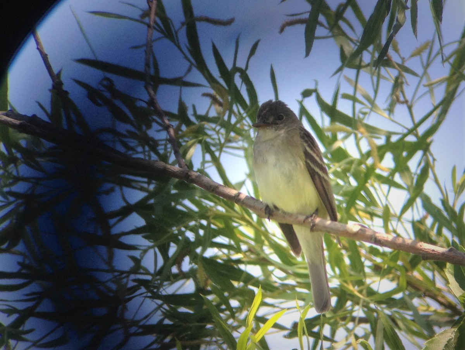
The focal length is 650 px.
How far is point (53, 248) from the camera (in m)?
0.34
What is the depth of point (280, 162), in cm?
42.9
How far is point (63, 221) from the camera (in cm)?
33.3
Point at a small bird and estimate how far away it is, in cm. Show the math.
Position in the image: (295, 187)
Edge pixels: (271, 102), (328, 308)
Span in the image = sqrt((328 - 271)^2 + (308 - 102)^2) = 214 px
Actual span: about 14.0 cm
Distance from the camera = focal length * actual span / span in the image = 650 * 14.0 / 214 = 42.5 cm
